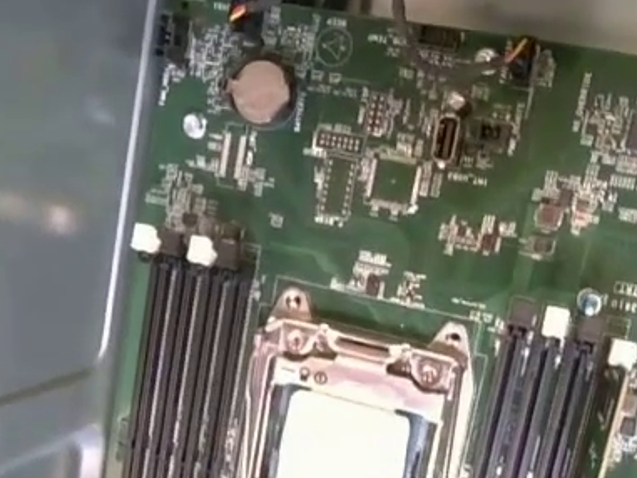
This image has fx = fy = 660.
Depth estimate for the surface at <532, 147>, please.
20.3 cm
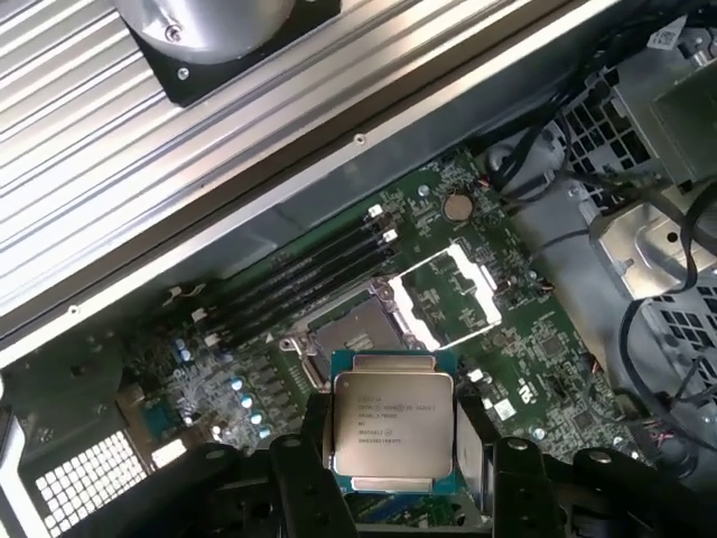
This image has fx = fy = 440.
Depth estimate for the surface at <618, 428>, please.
31.9 cm
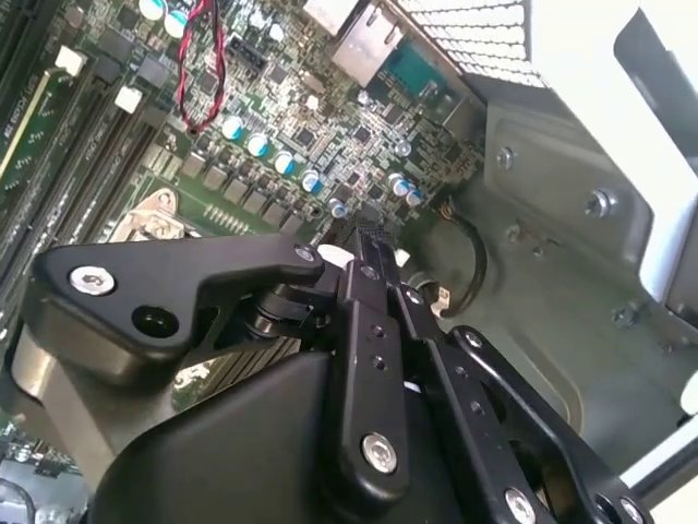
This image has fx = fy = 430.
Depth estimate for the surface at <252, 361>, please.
24.3 cm
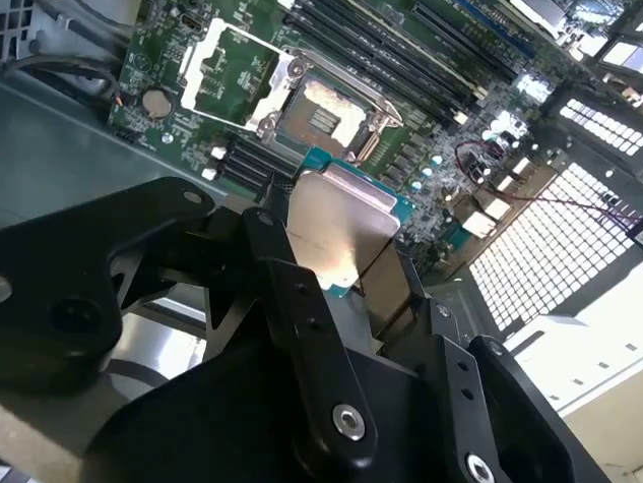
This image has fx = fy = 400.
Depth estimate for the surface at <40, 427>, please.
5.3 cm
